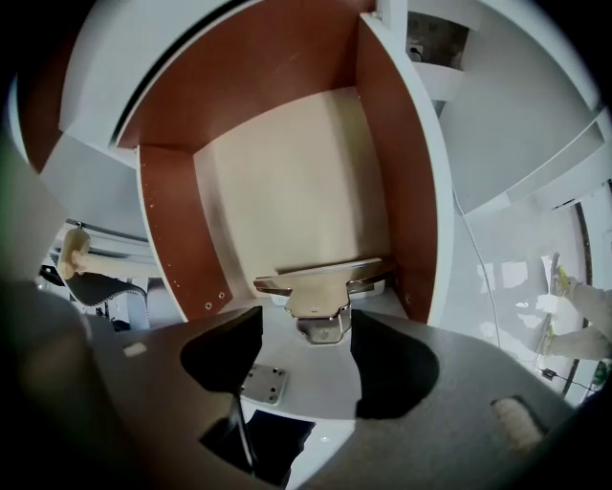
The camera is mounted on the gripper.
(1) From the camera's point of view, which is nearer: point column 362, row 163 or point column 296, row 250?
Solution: The closer one is point column 362, row 163.
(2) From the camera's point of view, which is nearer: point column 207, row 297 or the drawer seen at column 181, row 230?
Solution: The closer one is the drawer seen at column 181, row 230.
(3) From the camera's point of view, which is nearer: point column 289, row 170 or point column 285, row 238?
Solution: The closer one is point column 289, row 170.
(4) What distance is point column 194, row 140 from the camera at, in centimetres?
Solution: 14.8 cm.
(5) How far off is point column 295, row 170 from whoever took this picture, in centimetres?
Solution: 16.6 cm, roughly.
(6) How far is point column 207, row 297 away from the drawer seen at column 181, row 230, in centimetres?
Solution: Looks like 10.7 cm.
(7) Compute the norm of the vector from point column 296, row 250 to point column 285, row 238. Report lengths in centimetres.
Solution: Roughly 2.2 cm.
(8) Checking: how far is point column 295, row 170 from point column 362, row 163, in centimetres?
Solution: That's roughly 8.1 cm.
